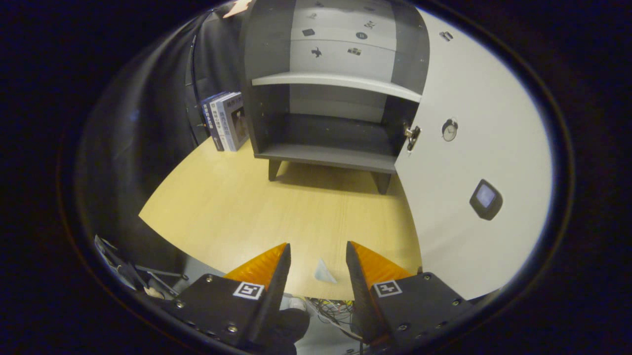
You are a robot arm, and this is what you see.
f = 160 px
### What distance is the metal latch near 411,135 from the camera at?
10.8 inches

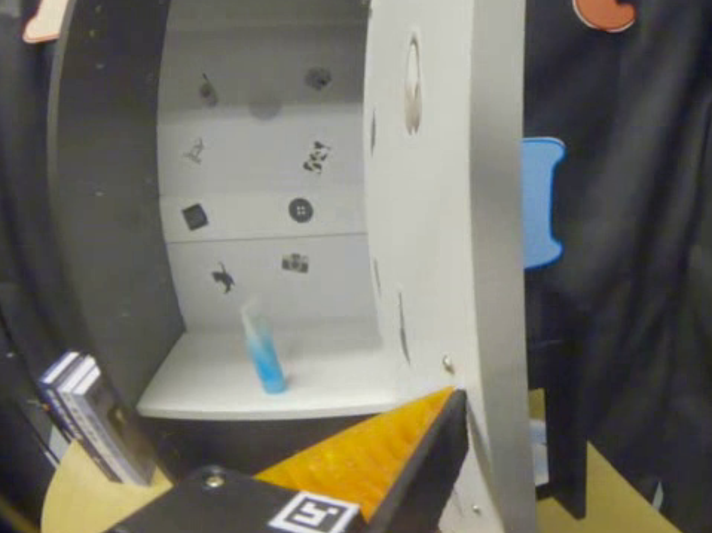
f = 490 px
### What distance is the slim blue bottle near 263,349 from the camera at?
22.6 inches

